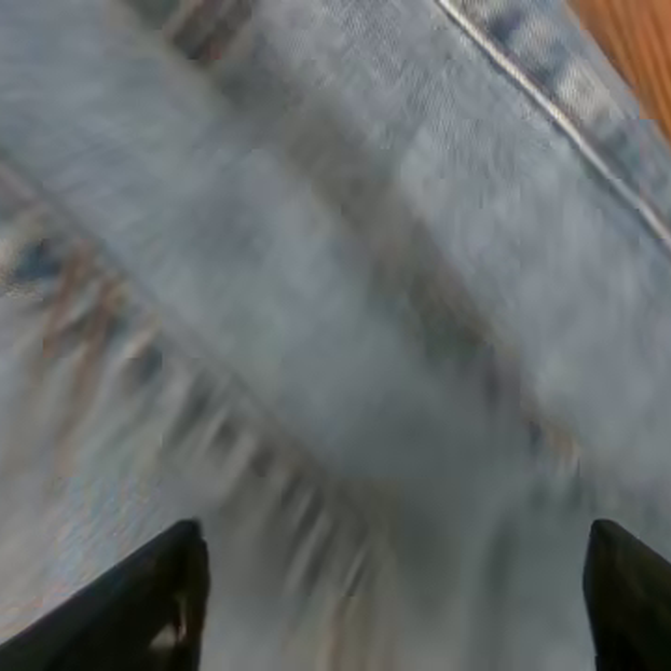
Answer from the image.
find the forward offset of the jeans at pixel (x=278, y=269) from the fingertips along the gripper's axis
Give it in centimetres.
Around 6.6 cm
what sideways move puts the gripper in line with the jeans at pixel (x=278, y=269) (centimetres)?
Left by 2.9 cm
